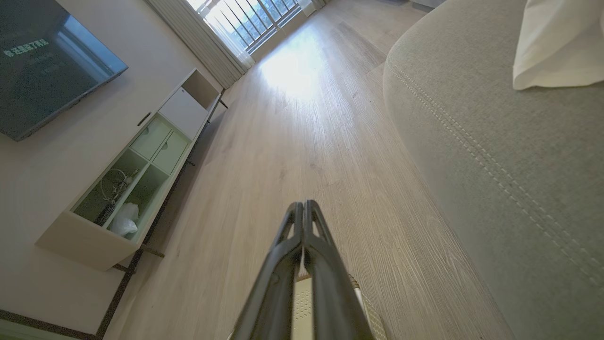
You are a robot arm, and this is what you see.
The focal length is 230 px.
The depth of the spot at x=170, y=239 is 139.1 centimeters.
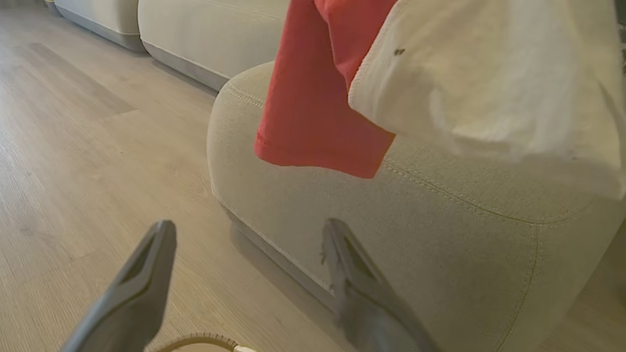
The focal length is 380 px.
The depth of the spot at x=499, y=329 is 40.9 centimeters.
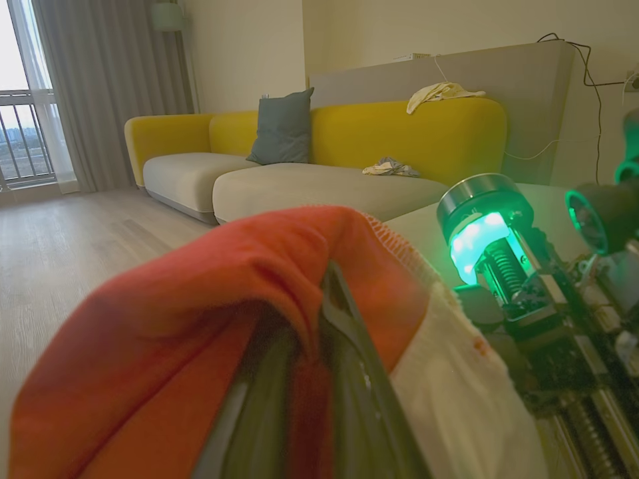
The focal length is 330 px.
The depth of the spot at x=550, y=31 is 140.1 centimeters.
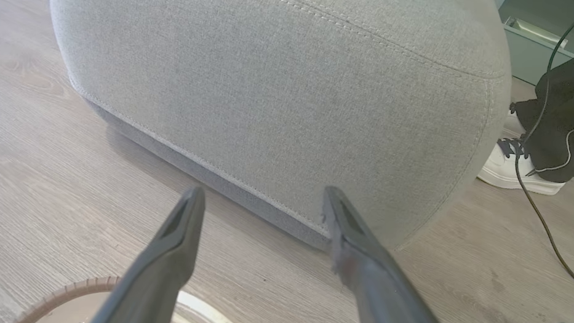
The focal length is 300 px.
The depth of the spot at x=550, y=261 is 60.8 centimeters.
